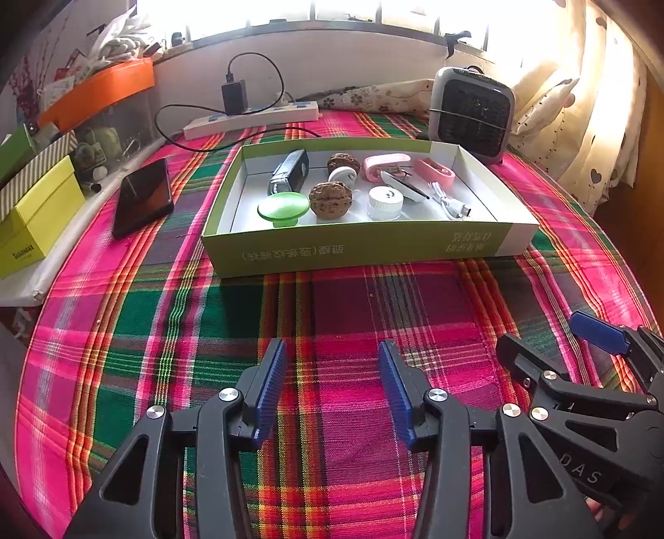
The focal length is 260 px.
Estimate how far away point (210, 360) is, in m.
0.12
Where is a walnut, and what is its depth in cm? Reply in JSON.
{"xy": [340, 159], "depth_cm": 21.5}
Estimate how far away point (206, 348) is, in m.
0.13
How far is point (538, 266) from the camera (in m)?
0.17
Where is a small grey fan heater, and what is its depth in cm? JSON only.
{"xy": [471, 109], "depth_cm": 24.1}
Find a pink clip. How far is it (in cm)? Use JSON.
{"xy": [427, 169], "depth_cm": 23.0}
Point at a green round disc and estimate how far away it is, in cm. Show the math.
Pixel: (282, 208)
Opposite edges: (257, 211), (309, 206)
Size in pixels = √((309 - 257)² + (211 - 206)²) = 52 px
Physical size ≈ 3.2 cm
Distance from the camera = focal length · physical size / size in pixels = 260 · 3.2 / 52 = 16.0 cm
